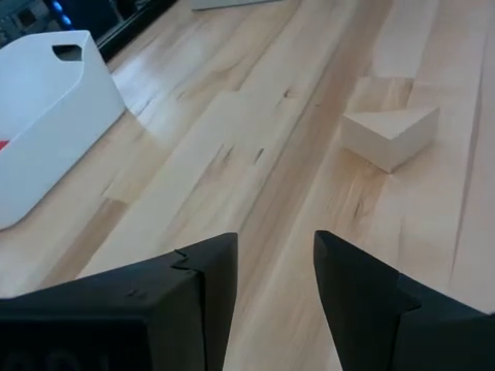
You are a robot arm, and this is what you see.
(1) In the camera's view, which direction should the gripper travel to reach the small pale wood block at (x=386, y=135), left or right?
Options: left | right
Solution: right
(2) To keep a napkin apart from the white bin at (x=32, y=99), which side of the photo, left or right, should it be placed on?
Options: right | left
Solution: right
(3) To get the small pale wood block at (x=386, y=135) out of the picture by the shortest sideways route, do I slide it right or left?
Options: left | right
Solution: right
